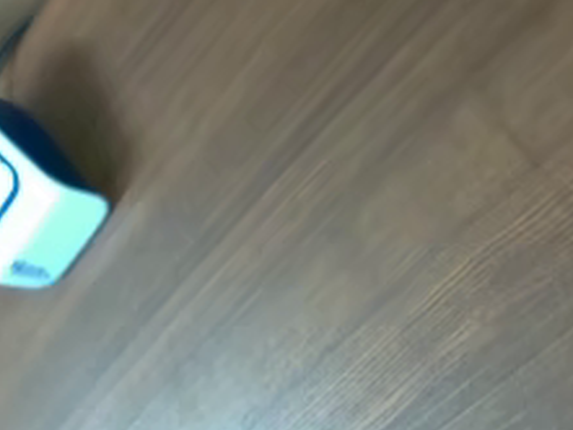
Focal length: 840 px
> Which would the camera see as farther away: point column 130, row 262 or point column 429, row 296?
Point column 130, row 262.
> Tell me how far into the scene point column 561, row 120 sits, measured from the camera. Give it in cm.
42.7 cm.
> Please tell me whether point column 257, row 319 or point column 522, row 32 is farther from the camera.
Looks like point column 257, row 319.
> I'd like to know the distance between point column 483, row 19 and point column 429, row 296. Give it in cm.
~14.7 cm
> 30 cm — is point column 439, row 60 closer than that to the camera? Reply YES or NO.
NO
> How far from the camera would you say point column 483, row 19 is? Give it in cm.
Approximately 45.0 cm.
